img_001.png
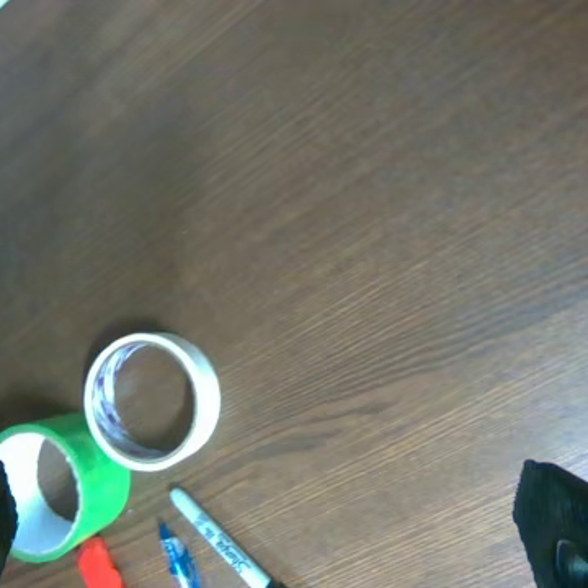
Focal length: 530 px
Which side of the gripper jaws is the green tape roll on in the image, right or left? Left
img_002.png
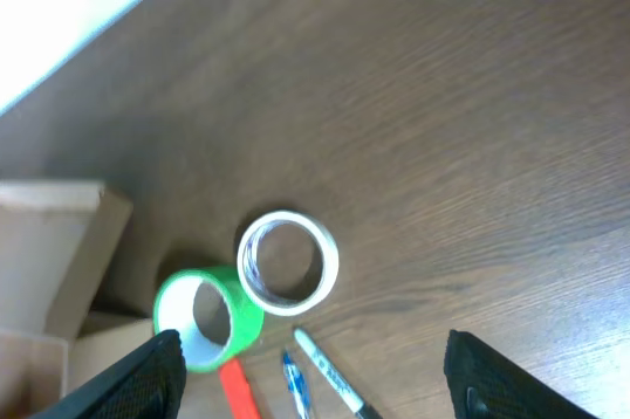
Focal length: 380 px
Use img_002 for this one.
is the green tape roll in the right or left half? Left
